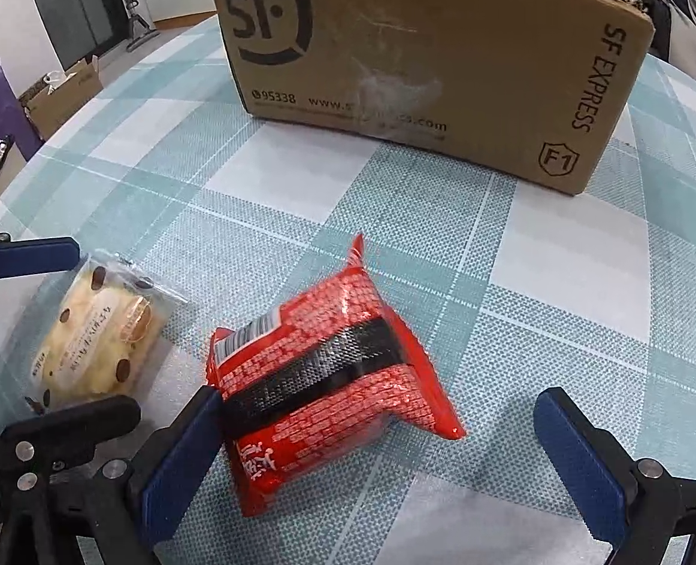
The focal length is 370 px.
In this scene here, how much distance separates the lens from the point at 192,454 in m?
0.082

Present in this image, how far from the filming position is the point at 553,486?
0.090 m

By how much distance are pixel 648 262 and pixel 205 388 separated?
18.6 cm

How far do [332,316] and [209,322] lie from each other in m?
0.061

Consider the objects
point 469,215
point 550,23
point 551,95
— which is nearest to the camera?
point 550,23

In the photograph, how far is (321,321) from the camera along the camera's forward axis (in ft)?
0.330

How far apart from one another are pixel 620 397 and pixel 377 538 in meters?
0.097

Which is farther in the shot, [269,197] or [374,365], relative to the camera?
[269,197]

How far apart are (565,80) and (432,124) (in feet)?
0.215

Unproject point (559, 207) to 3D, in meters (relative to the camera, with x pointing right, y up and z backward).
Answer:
(0.097, 0.035, -0.147)

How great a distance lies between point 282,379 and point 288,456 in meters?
0.021

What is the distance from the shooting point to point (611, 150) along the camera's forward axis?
0.550 ft

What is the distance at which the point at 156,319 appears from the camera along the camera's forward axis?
13.2 cm

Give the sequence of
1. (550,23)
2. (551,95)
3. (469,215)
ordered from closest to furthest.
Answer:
(550,23) < (551,95) < (469,215)

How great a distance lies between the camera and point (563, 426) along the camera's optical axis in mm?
80

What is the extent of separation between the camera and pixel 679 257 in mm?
126

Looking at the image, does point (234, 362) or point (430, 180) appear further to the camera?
point (430, 180)

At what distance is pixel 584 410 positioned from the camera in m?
0.101

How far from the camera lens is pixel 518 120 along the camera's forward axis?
0.132 metres

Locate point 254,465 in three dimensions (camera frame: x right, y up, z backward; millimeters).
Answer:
(-26, -49, -89)

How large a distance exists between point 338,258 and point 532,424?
0.093 metres

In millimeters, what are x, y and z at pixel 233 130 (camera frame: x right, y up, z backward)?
(-71, 92, -202)
